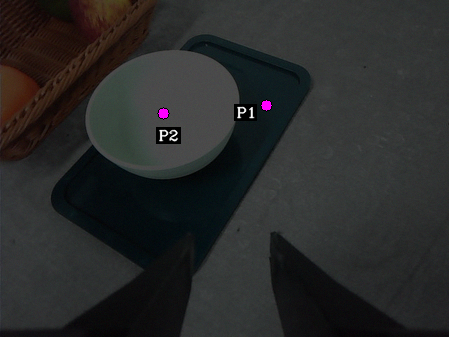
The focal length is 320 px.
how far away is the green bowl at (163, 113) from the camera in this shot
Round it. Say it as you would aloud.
thirteen inches
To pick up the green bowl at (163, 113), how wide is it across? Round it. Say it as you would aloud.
five inches
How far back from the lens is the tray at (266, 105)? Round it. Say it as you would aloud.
thirteen inches
